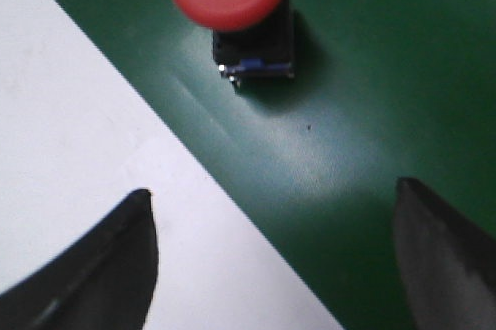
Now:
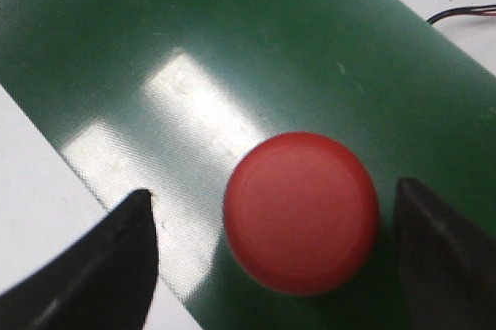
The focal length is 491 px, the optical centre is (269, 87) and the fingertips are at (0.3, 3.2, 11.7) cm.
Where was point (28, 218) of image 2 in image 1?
[76, 135]
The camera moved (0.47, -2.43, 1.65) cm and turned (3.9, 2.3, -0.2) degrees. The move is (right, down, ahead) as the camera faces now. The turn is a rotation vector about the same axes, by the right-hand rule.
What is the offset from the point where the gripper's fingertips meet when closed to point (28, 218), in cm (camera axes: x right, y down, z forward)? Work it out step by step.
Same point in image 1: (76, 135)
Lens distortion: small
Corrected for the turn = (76, 135) rotated by (-3.9, -2.3, 0.2) degrees = (51, 169)
Shift in y = 169 − 218 = -49 px
Pixels from centre = 169 − 87 = 82 px
Depth = (focal length × move down − pixels from centre × move ahead) ÷ shift = (491 × (-2.43) − 82 × 1.65) ÷ (-49) = (-1193.13 − 135.3) ÷ (-49) = -1328.43 ÷ (-49) = 27.1 cm
Right of the camera = (x − centre x) × depth ÷ focal length = (28 − 269) × 27.1 ÷ 491 = -13.3 cm
Down from the camera = (y − centre y) × depth ÷ focal length = (218 − 87) × 27.1 ÷ 491 = 7.2 cm
From the fingertips = (right, down, depth) − fingertips = (-13.3, 7.2, 27.1) − (0.3, 3.2, 11.7) = (-13.6, 4.0, 15.4) cm
If I closed now, would that point be between the fingertips? no
